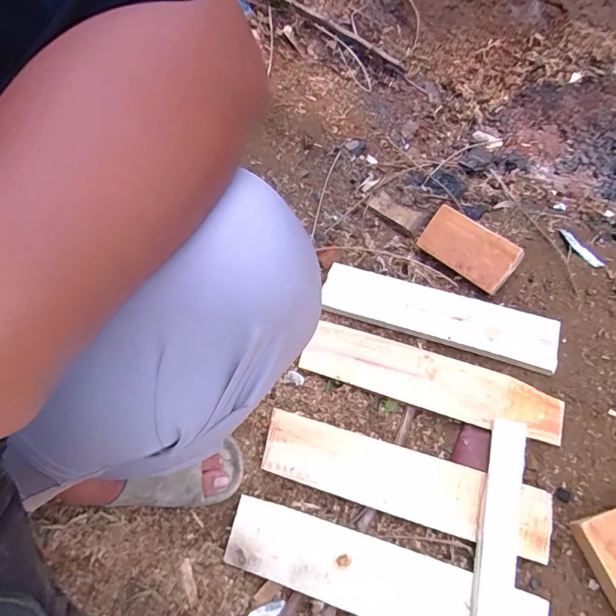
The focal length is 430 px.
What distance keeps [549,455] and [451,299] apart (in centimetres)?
27.5

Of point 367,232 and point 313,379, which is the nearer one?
point 313,379

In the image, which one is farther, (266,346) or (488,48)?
(488,48)

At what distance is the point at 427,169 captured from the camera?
0.929 meters

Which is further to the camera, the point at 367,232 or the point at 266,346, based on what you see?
the point at 367,232

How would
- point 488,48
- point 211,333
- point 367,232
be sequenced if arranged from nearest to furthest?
1. point 211,333
2. point 367,232
3. point 488,48

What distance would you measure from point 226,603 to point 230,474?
159 mm

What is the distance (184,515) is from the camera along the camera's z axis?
61.3 cm

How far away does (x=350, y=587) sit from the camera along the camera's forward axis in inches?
21.75

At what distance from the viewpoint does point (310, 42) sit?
97.4 cm

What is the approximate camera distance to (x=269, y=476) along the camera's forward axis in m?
0.649

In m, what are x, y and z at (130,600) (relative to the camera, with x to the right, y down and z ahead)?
(-0.227, 0.375, 0.568)

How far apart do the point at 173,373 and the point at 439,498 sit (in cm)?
49.3

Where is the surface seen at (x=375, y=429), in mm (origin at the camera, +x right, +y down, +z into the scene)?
(106, 190, 676)

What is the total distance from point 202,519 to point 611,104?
1.221 m

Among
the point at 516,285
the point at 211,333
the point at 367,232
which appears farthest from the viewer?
the point at 367,232

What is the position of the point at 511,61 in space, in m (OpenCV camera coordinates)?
(0.494, -0.595, 1.031)

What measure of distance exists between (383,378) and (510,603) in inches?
12.64

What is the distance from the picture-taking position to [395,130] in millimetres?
956

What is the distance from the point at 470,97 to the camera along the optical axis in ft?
3.330

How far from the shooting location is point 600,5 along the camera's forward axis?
1.049 meters

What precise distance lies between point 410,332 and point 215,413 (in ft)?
1.704

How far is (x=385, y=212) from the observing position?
862 mm
